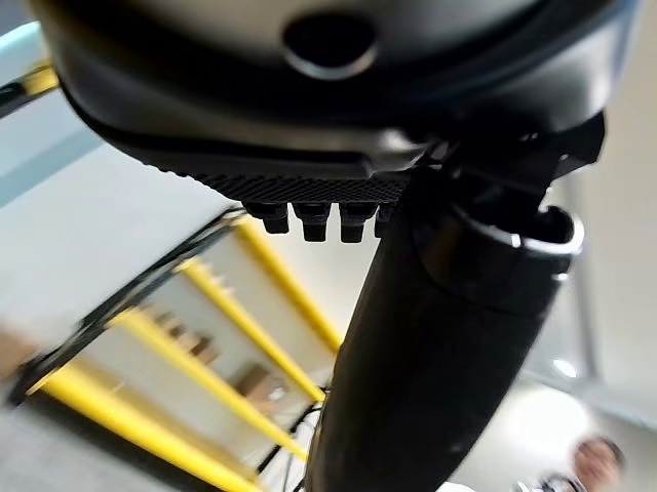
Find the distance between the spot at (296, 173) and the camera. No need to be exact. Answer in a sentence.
The image puts the spot at (296, 173) at a depth of 7 centimeters.
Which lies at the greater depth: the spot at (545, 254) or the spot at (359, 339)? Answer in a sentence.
Checking the spot at (545, 254) against the spot at (359, 339), the farther from the camera turns out to be the spot at (359, 339).
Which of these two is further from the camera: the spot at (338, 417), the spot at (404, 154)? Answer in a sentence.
Of the spot at (338, 417) and the spot at (404, 154), the more distant from the viewpoint is the spot at (338, 417).
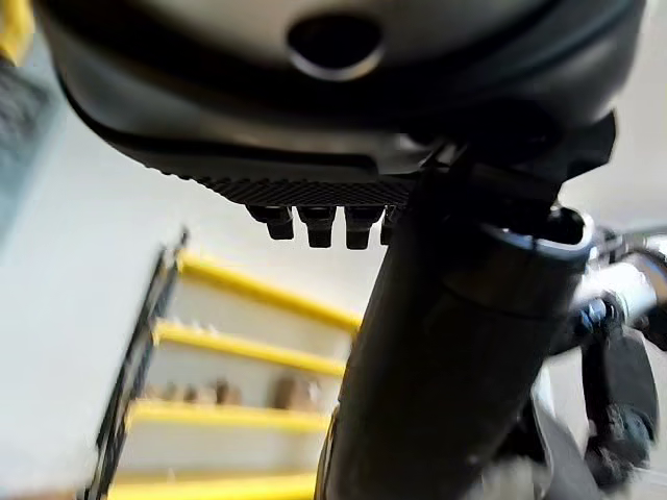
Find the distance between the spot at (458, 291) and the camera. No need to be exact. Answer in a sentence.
The image puts the spot at (458, 291) at a depth of 8 centimeters.
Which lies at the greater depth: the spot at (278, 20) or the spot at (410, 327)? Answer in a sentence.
Checking the spot at (278, 20) against the spot at (410, 327), the farther from the camera turns out to be the spot at (410, 327).
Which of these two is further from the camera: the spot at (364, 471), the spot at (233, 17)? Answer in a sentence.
Of the spot at (364, 471) and the spot at (233, 17), the more distant from the viewpoint is the spot at (364, 471).
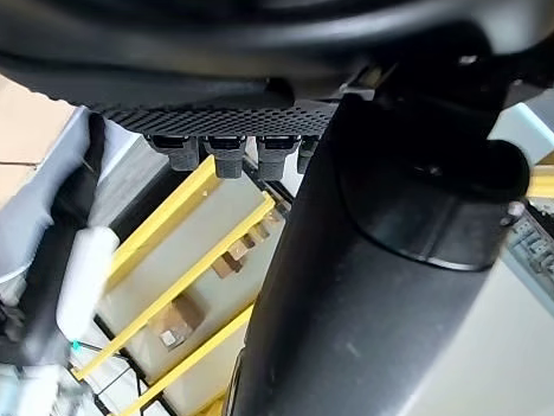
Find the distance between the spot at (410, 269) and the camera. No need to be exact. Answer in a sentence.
The image puts the spot at (410, 269) at a depth of 7 centimeters.
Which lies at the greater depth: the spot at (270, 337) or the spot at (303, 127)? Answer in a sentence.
Checking the spot at (270, 337) against the spot at (303, 127), the farther from the camera turns out to be the spot at (303, 127).
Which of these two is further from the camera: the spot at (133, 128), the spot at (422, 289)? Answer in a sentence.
Of the spot at (133, 128) and the spot at (422, 289), the more distant from the viewpoint is the spot at (133, 128).
